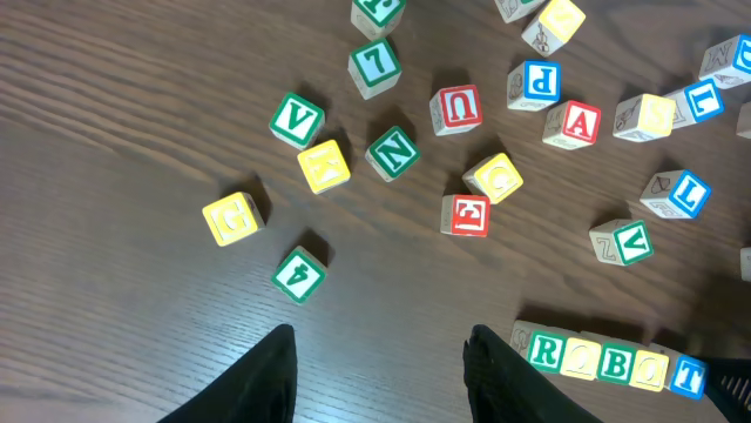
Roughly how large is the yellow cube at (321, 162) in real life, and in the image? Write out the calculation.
Physical span ~ 3.1 cm
Edges: (315, 147), (333, 187)
Span in pixels = sqrt((333 - 315)**2 + (187 - 147)**2) = 44 px
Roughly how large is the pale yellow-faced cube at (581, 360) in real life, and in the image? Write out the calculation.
Physical span ~ 3.0 cm
Edges: (578, 377), (585, 340)
Span in pixels = sqrt((585 - 578)**2 + (377 - 340)**2) = 38 px
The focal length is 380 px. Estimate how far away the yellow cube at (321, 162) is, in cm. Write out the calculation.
Depth = focal length * physical span / span in pixels = 380 * 3.1 / 44 = 26.8 cm
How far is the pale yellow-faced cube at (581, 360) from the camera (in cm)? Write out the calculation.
Depth = focal length * physical span / span in pixels = 380 * 3.0 / 38 = 30.0 cm
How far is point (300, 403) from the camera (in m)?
0.302
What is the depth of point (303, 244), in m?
0.303
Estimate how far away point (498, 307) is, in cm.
32.2
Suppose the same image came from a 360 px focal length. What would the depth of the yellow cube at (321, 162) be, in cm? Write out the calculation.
Depth = focal length * physical span / span in pixels = 360 * 3.1 / 44 = 25.4 cm
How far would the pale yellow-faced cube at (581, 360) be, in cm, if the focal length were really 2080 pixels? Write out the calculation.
Depth = focal length * physical span / span in pixels = 2080 * 3.0 / 38 = 164.2 cm
